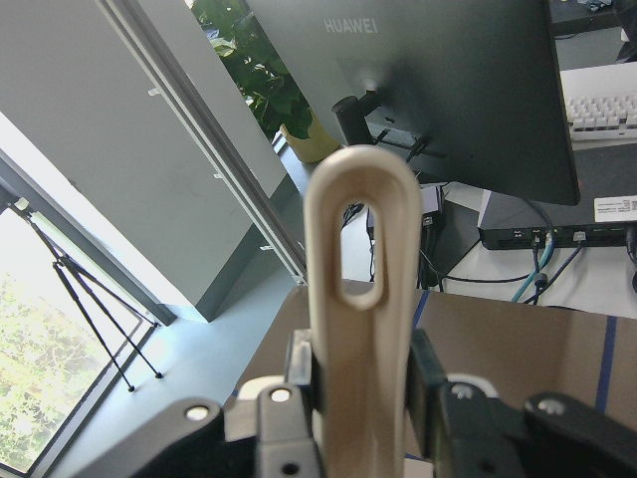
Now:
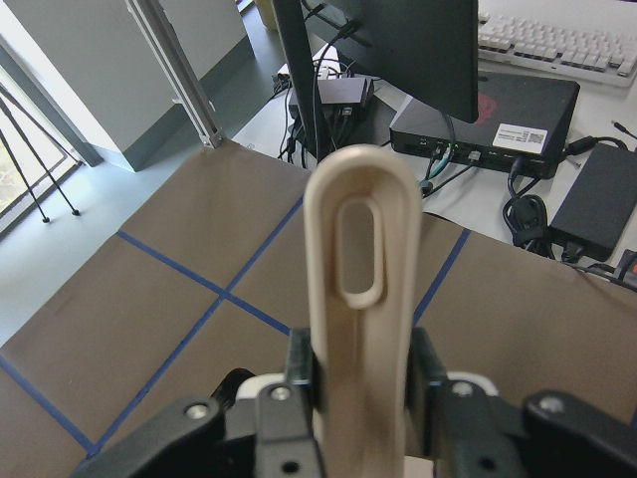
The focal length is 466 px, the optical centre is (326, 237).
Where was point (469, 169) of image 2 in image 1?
[579, 251]
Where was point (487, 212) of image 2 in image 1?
[615, 292]
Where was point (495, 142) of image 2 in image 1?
[597, 218]
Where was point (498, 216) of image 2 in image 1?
[629, 294]
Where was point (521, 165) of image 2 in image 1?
[634, 236]
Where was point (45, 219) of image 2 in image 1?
[130, 388]
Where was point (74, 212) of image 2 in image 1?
[157, 375]
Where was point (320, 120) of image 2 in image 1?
hidden
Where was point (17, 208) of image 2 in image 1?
[103, 381]
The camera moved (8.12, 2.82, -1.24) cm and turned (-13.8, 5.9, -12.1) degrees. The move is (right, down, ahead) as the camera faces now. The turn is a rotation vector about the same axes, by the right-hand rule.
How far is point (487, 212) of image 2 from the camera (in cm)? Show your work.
Match in image 1: (615, 292)
Lens distortion: small
With the camera's turn undone = (615, 292) rotated by (13.8, -5.9, 12.1) degrees = (544, 231)
Disparity in x = 544 - 487 = 57 px
Pixels from centre = 544 - 326 = 218 px
Depth = (focal length × move right - pixels from centre × move ahead) / disparity = (466 × 8.12 - 218 × (-1.24)) / 57 = (3783.92 - (-270.32)) / 57 = 4054.24 / 57 = 71.1 cm
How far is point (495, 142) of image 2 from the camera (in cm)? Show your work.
Match in image 1: (597, 218)
Lens distortion: small
With the camera's turn undone = (597, 218) rotated by (13.8, -5.9, 12.1) degrees = (552, 159)
Disparity in x = 552 - 495 = 57 px
Pixels from centre = 552 - 326 = 226 px
Depth = (focal length × move right - pixels from centre × move ahead) / disparity = (466 × 8.12 - 226 × (-1.24)) / 57 = (3783.92 - (-280.24)) / 57 = 4064.16 / 57 = 71.3 cm
